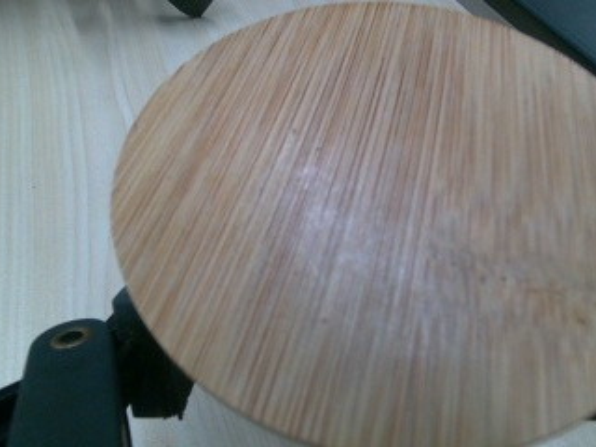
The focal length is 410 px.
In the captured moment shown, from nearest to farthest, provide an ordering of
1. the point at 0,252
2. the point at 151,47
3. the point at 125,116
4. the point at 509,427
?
the point at 509,427
the point at 0,252
the point at 125,116
the point at 151,47

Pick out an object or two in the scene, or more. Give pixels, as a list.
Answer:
- bamboo-lidded jar (399,224)

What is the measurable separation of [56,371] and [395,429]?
0.178ft

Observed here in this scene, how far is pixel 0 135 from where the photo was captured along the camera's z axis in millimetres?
195

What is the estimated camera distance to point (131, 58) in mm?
221

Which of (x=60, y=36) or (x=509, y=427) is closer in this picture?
(x=509, y=427)

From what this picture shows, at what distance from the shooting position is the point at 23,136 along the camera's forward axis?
19.4 centimetres

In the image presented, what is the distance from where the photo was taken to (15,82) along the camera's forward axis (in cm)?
21.5

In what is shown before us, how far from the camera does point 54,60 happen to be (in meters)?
0.224

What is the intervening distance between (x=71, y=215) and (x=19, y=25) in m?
0.155

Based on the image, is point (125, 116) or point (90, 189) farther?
point (125, 116)

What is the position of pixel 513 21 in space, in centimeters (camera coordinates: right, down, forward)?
(11.6, -10.9, 21.0)

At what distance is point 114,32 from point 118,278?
0.160 meters

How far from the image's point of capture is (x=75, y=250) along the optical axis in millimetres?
158

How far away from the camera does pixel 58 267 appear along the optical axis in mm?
155

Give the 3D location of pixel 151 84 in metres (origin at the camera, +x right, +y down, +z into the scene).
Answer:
(-0.074, -0.070, 0.208)

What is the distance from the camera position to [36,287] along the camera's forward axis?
0.494 feet

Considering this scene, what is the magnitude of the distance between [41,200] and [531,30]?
9.63 inches
